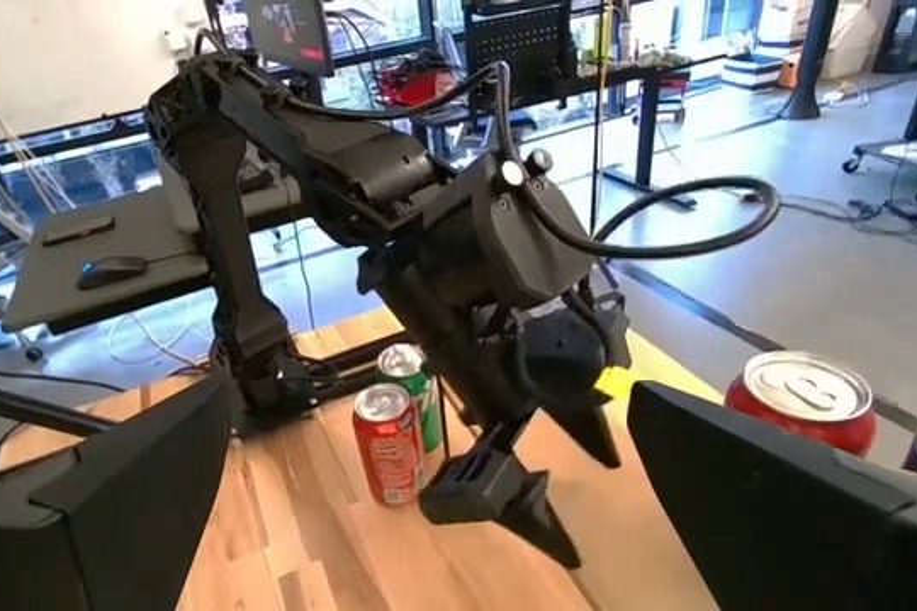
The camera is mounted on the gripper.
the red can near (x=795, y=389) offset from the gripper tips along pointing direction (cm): 15.1
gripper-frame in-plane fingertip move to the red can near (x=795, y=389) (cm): 19.5 to the right and 8.3 down
